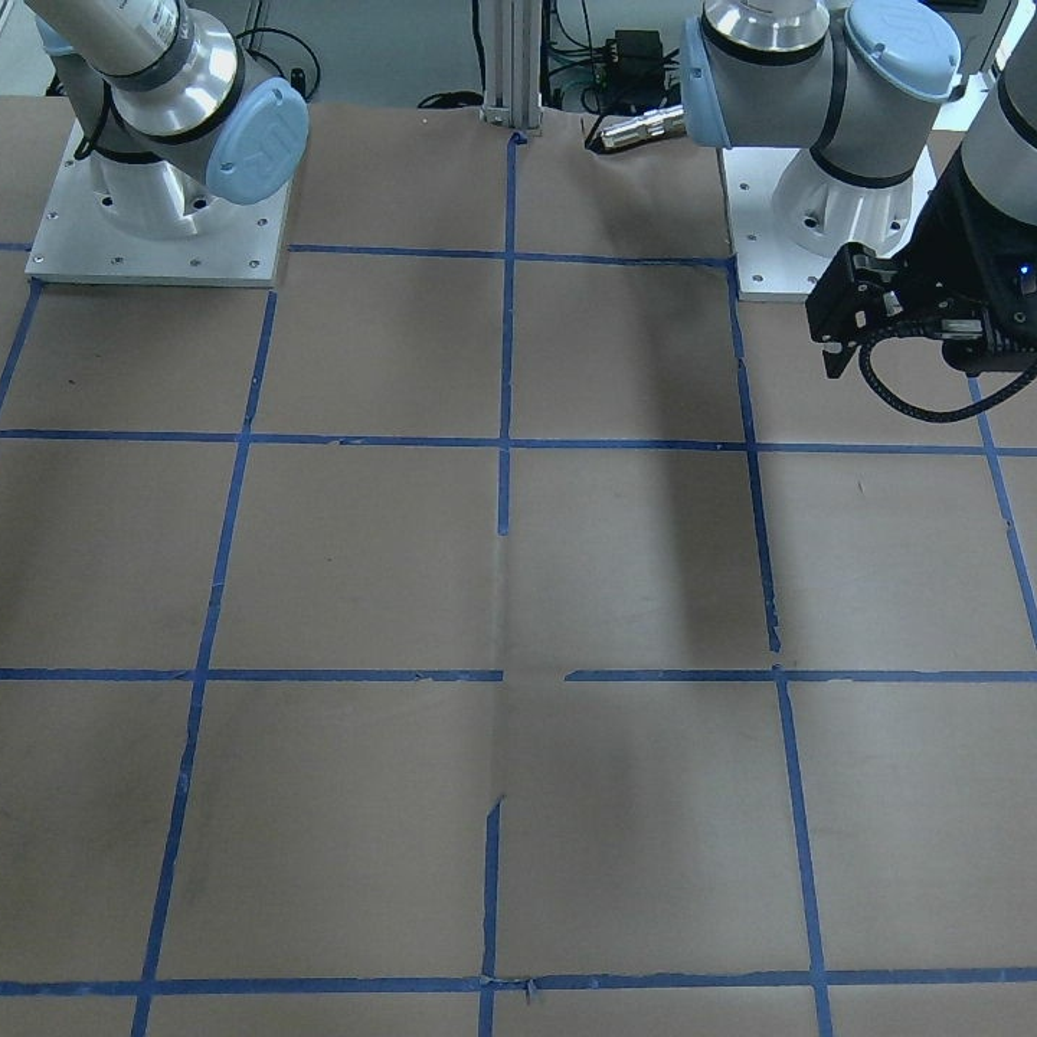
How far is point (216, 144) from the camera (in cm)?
85.7
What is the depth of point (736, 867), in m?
0.783
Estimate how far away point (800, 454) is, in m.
0.982
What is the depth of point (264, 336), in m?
1.028
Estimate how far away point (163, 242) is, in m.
1.053
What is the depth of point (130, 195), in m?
1.024
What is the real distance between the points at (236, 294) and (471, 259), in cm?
24.8
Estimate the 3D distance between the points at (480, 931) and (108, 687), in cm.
36.7
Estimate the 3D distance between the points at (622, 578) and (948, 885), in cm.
36.2
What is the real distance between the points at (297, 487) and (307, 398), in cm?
10.3
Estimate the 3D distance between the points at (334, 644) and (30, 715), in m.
0.247
